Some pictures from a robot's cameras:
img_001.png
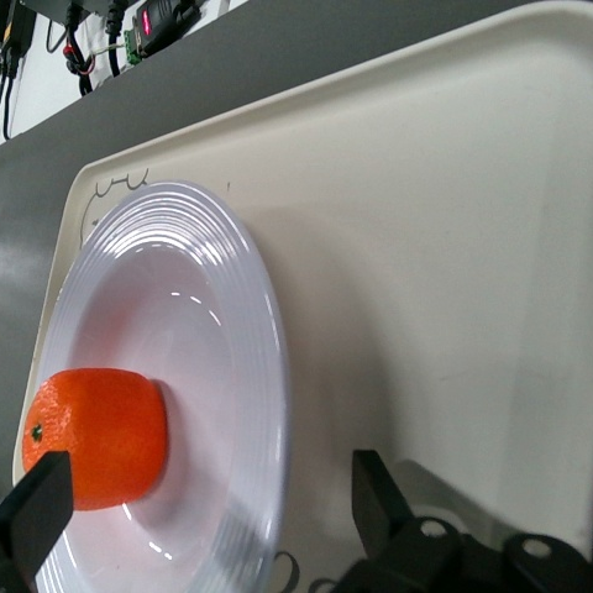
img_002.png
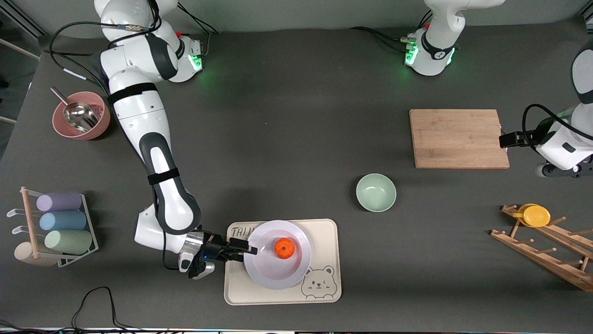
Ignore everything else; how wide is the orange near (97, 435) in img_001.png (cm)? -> 7.0
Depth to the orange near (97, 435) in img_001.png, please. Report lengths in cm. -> 21.1
